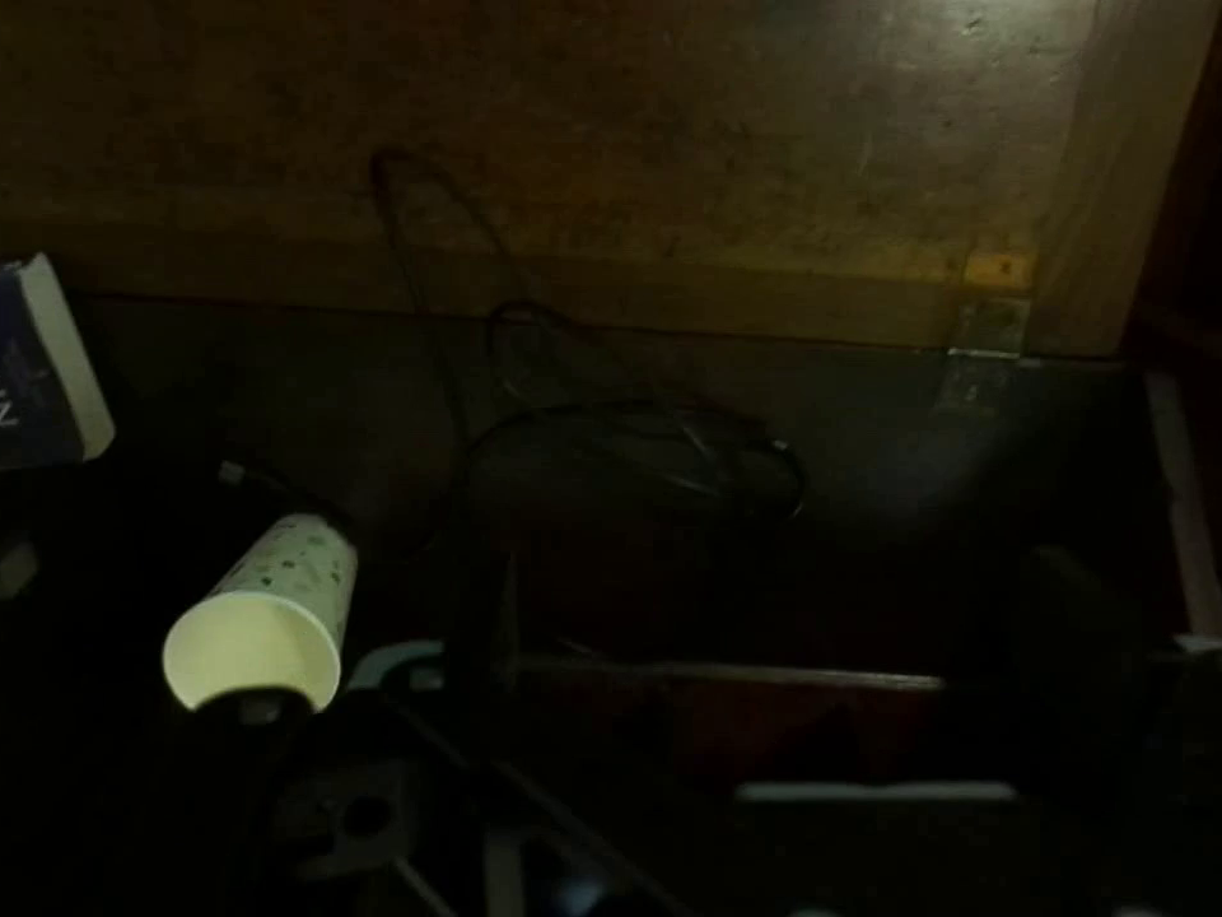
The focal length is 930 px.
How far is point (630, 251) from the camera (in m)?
0.50
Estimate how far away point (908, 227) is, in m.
0.50
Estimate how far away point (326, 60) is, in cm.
45.8
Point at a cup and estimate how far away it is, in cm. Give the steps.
Pixel: (255, 638)
Opposite edges: (196, 604), (345, 625)
Span in the image = sqrt((345 - 196)**2 + (625 - 604)**2) = 150 px
Physical span ~ 7.3 cm
Distance = focal length * physical span / span in the image = 930 * 7.3 / 150 = 45.3 cm
